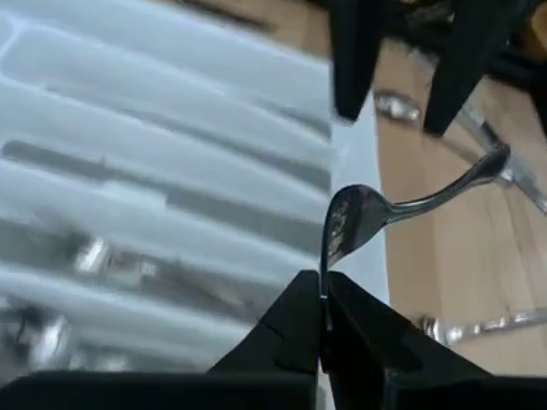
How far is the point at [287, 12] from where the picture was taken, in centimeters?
~48.8 cm.
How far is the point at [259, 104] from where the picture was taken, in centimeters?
~37.5 cm.
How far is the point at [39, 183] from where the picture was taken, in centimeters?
~24.0 cm.
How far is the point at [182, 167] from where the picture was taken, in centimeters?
~29.6 cm.
